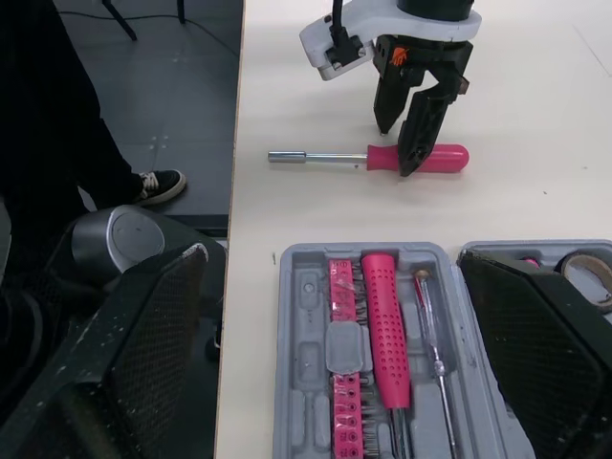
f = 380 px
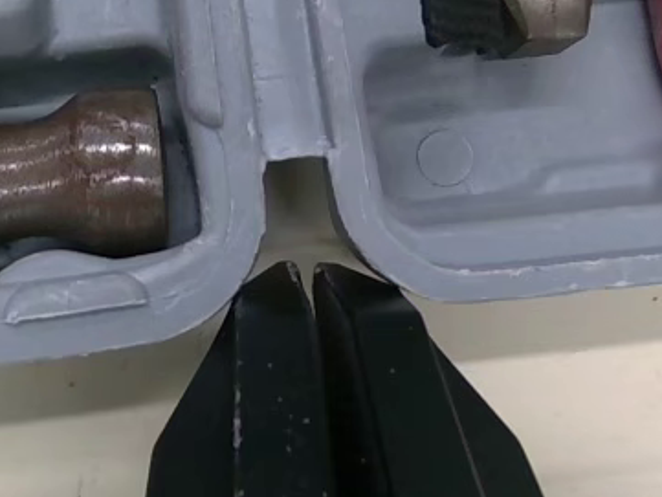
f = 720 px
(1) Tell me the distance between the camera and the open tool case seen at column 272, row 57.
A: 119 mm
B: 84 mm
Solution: B
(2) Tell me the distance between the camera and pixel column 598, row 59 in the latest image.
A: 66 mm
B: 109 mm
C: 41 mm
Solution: B
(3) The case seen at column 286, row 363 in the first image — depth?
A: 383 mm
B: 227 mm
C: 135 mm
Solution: B
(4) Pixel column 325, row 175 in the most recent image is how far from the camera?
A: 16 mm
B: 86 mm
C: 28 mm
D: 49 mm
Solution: B
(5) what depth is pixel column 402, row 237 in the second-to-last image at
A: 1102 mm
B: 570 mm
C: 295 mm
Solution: C
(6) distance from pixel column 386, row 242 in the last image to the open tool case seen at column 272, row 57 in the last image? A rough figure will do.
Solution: 26 mm
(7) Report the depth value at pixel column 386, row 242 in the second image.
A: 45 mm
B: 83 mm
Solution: B
